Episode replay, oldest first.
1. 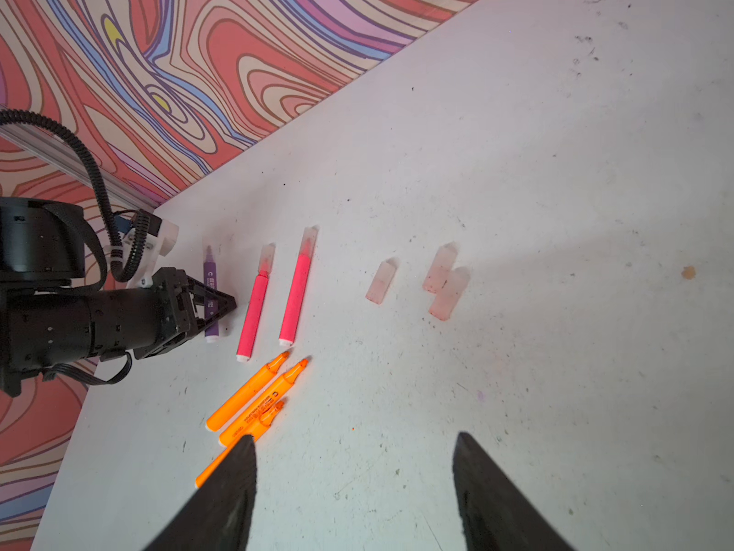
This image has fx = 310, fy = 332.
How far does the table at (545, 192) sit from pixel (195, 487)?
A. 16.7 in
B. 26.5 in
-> A
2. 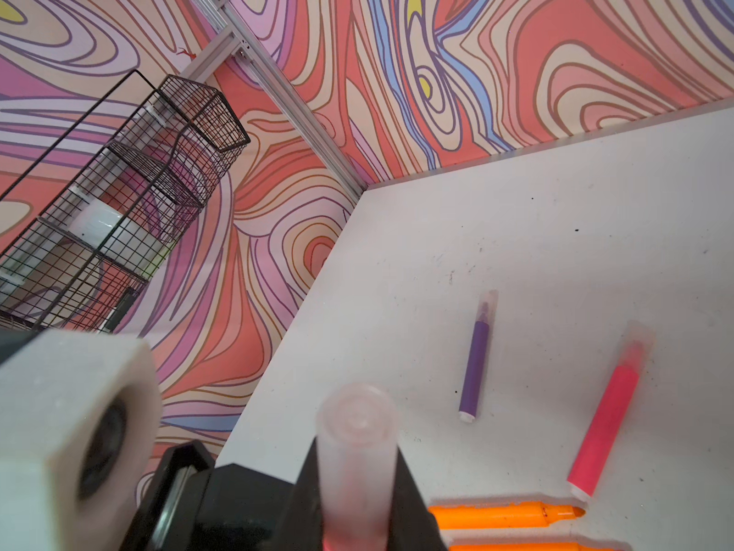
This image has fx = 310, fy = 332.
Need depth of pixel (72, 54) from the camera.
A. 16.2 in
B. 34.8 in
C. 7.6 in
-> A
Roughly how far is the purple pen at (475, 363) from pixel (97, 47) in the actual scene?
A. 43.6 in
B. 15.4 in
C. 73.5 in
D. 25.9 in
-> D
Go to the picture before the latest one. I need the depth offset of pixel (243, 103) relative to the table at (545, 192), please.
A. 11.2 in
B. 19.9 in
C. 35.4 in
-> A
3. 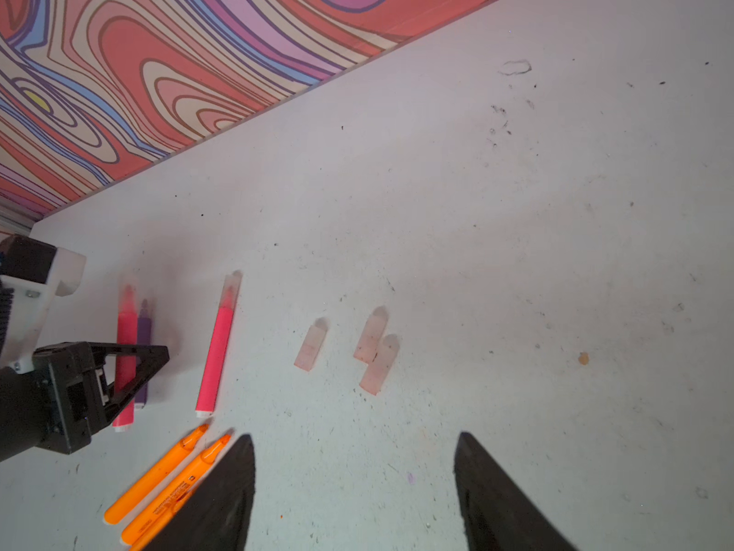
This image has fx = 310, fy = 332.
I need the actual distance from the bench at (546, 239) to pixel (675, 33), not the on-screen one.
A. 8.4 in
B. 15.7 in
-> A
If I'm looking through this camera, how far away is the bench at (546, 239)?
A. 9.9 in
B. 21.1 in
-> A
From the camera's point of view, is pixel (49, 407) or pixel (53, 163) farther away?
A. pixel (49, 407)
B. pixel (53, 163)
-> B
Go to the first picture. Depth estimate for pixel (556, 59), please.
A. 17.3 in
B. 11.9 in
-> B
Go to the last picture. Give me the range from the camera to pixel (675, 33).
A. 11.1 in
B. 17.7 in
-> A
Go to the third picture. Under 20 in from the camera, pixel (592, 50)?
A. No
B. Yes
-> B
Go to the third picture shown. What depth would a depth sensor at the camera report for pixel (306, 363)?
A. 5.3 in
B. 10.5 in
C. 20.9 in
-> B
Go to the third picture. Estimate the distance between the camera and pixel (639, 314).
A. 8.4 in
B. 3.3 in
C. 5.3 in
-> A
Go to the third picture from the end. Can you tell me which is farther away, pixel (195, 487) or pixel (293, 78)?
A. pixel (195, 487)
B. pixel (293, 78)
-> B
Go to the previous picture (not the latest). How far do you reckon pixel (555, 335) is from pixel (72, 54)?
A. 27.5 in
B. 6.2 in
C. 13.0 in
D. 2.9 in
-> A
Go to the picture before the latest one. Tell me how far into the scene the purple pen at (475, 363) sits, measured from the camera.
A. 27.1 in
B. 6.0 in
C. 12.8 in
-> C
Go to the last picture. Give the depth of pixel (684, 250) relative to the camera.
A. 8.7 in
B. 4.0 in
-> A
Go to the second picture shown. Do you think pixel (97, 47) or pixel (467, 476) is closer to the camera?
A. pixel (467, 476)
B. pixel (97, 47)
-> A
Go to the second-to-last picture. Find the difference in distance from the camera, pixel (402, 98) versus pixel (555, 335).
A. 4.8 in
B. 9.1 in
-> B
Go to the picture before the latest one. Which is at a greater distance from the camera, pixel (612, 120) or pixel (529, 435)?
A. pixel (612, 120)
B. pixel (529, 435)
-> A
